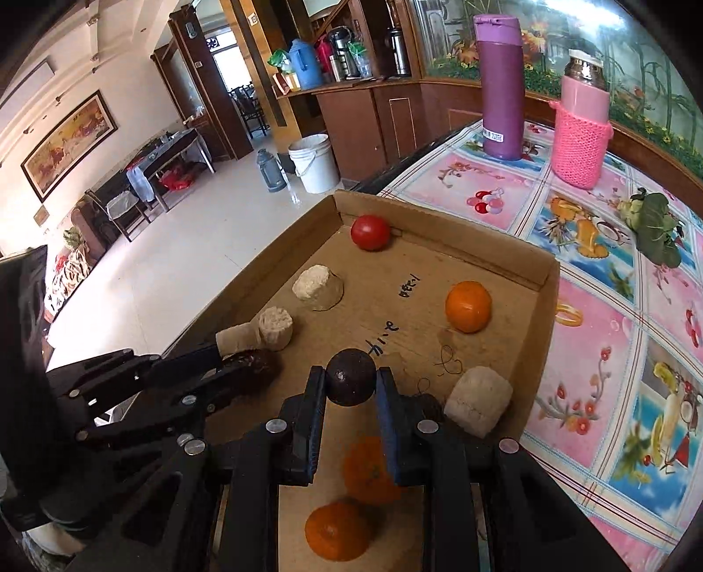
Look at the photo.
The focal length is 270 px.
Comparing how far pixel [186, 502] and pixel [213, 353] are from the camera, the farther is pixel [213, 353].
From where the picture was taken, pixel [437, 164] is about 11.9 inches away.
From the viewpoint, pixel [367, 266] is farther than pixel [393, 454] by approximately 5.8 inches.
The straight-line distance between pixel [186, 502] and pixel [393, 454] is 2.4 inches.
Going straight from pixel [367, 273] to pixel [502, 283] covers 4.2 inches.
